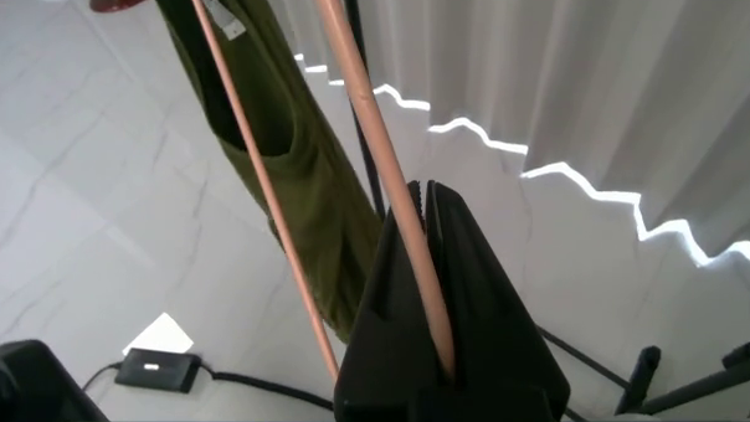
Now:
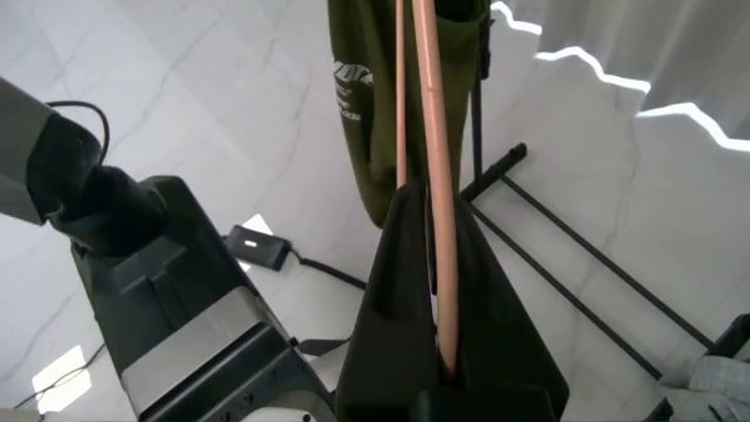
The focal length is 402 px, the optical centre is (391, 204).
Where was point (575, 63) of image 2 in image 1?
[464, 132]
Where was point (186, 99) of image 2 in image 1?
[64, 207]
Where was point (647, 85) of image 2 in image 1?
[526, 148]
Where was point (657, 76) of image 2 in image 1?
[532, 142]
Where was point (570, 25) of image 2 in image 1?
[454, 101]
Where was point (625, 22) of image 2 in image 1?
[497, 98]
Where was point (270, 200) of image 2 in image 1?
[171, 310]
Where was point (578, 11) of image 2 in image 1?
[456, 90]
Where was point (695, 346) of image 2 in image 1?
[614, 389]
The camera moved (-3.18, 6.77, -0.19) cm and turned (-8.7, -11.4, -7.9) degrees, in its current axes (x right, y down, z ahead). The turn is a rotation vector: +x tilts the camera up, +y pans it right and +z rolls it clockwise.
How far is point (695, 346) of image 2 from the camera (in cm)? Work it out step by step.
Same point in image 1: (614, 389)
Lens distortion: too large to triangulate
Estimated depth: about 95.5 cm
